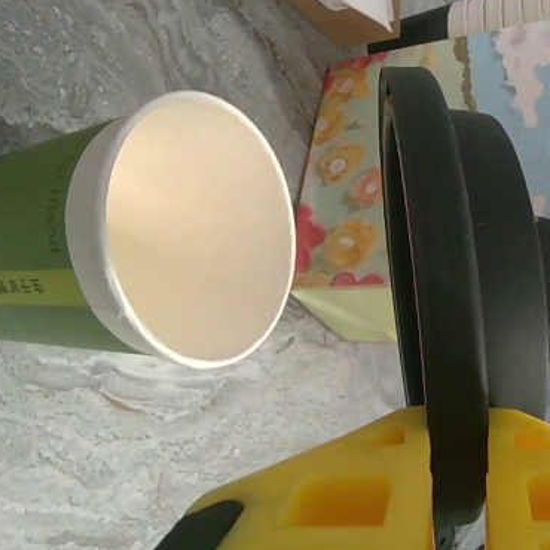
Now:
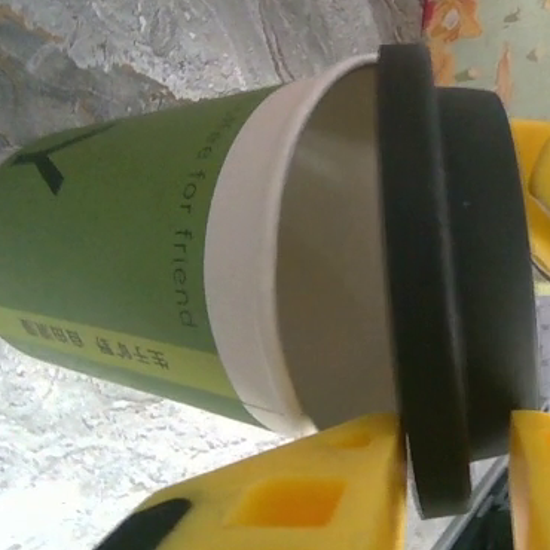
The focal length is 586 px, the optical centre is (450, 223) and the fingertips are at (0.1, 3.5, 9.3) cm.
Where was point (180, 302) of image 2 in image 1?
[49, 236]
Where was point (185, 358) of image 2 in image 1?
[53, 279]
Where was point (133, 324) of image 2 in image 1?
[18, 264]
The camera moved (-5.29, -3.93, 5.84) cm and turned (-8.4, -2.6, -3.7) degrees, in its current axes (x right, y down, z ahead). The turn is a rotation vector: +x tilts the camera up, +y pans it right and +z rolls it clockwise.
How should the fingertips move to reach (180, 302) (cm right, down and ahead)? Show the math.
Match in image 1: (49, 236)
Lens distortion: small
Without the rotation = (49, 236) rotated by (8.4, 2.6, 3.7) degrees = (86, 126)
Disparity in y = 126 - 302 = -176 px
Pixels from centre = 126 - 223 = -97 px
Depth = (focal length * move down - pixels from centre * move ahead) / disparity = (586 * (-3.93) - (-97) * 5.84) / (-176) = (-2302.98 - (-566.48)) / (-176) = -1736.5 / (-176) = 9.9 cm
Right of the camera = (x - centre x) * depth / focal length = (180 - 450) * 9.9 / 586 = -4.6 cm
Down from the camera = (y - centre y) * depth / focal length = (302 - 223) * 9.9 / 586 = 1.3 cm
From the fingertips = (right, down, depth) - fingertips = (-4.6, 1.3, 9.9) - (0.1, 3.5, 9.3) = (-4.7, -2.2, 0.6) cm
Would the fingertips close on that exact spot? maybe
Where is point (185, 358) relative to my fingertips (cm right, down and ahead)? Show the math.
Match in image 1: (53, 279)
Lens distortion: small
Without the rotation = (53, 279) rotated by (8.4, 2.6, 3.7) degrees = (91, 168)
Disparity in y = 168 - 358 = -190 px
Pixels from centre = 168 - 223 = -55 px
Depth = (focal length * move down - pixels from centre * move ahead) / disparity = (586 * (-3.93) - (-55) * 5.84) / (-190) = (-2302.98 - (-321.2)) / (-190) = -1981.78 / (-190) = 10.4 cm
Right of the camera = (x - centre x) * depth / focal length = (185 - 450) * 10.4 / 586 = -4.7 cm
Down from the camera = (y - centre y) * depth / focal length = (358 - 223) * 10.4 / 586 = 2.4 cm
From the fingertips = (right, down, depth) - fingertips = (-4.7, 2.4, 10.4) - (0.1, 3.5, 9.3) = (-4.8, -1.1, 1.1) cm
Would the fingertips close on that exact spot? maybe
